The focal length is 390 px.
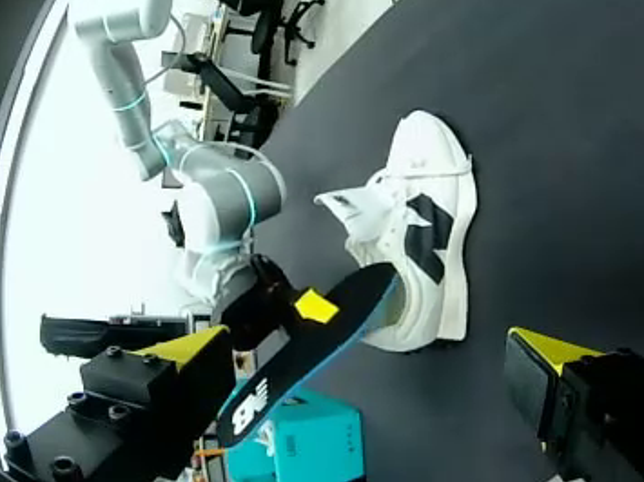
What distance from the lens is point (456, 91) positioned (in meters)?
0.44

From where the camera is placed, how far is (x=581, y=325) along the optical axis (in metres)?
0.29

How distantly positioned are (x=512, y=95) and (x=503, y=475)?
0.44m

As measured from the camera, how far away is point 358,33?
87.05 inches

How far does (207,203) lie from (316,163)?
32.3 centimetres

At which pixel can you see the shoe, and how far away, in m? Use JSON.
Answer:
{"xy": [419, 221], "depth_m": 0.399}

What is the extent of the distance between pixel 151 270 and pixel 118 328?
3.106ft

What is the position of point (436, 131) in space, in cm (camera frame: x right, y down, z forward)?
(13.5, -12.9, 42.7)

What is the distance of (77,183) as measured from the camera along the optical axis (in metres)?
2.90

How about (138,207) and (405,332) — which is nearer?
(405,332)

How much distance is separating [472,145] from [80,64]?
396.3 centimetres

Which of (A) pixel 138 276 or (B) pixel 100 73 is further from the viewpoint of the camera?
(A) pixel 138 276

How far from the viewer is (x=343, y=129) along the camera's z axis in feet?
2.33

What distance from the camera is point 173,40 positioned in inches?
135.90

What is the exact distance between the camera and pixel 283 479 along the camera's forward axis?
522mm

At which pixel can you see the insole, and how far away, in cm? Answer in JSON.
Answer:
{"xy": [322, 330], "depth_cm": 37.4}

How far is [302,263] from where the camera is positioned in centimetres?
84.6

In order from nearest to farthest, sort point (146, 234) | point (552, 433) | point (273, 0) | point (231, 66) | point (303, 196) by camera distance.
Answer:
point (552, 433) → point (303, 196) → point (273, 0) → point (146, 234) → point (231, 66)

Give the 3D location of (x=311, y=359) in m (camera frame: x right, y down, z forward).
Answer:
(-0.012, 0.108, 0.336)
